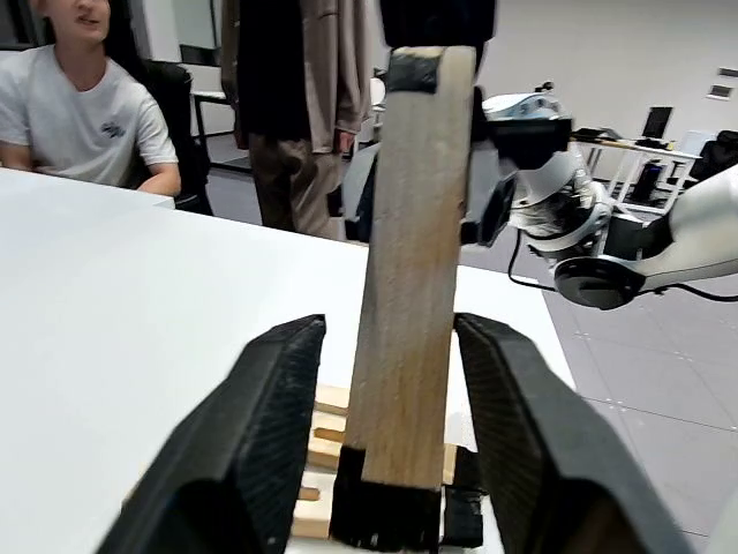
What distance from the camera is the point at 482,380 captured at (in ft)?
0.251

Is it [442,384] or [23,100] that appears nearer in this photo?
[442,384]

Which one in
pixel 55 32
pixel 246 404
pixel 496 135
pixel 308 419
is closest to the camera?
pixel 246 404

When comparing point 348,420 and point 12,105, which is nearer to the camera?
point 348,420

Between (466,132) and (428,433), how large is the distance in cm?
9.9

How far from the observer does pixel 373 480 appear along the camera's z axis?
0.334ft

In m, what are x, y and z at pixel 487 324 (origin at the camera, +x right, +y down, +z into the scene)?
(0.026, 0.006, 0.084)

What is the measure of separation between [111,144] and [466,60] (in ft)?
3.844

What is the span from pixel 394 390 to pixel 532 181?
250 millimetres

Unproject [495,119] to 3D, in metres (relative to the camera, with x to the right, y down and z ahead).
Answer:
(0.075, -0.117, 0.228)

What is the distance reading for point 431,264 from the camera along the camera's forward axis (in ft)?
0.362

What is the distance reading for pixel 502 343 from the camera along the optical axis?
73mm

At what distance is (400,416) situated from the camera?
0.339 ft

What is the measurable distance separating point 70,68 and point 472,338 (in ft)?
4.210

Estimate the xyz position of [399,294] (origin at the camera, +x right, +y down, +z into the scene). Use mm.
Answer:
(6, -1, 109)

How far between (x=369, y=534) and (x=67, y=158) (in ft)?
4.107

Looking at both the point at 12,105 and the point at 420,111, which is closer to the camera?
the point at 420,111

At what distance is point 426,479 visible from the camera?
101 millimetres

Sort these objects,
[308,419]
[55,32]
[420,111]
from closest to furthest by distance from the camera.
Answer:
[308,419] < [420,111] < [55,32]

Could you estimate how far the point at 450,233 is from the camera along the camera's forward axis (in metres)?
0.113

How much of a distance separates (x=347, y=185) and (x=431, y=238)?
5.3 centimetres

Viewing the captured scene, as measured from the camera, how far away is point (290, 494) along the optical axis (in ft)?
0.238

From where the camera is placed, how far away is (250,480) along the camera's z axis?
56 millimetres
